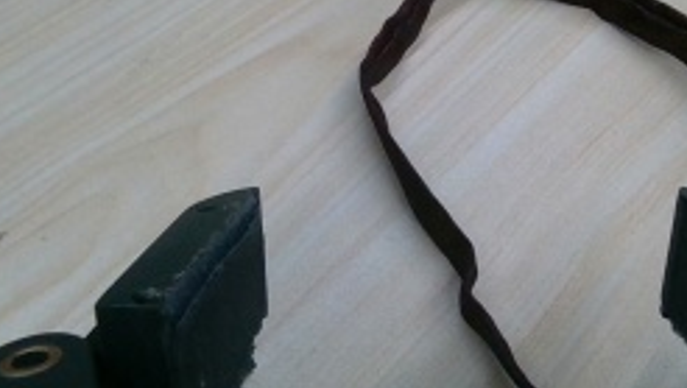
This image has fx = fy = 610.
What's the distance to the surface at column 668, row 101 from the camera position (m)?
0.17 meters
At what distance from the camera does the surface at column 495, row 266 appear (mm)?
151 millimeters
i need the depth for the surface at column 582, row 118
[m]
0.17 meters
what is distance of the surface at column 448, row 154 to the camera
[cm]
17 centimeters
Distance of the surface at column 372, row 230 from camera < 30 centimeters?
yes
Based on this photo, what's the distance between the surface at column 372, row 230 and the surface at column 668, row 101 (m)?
0.10 meters
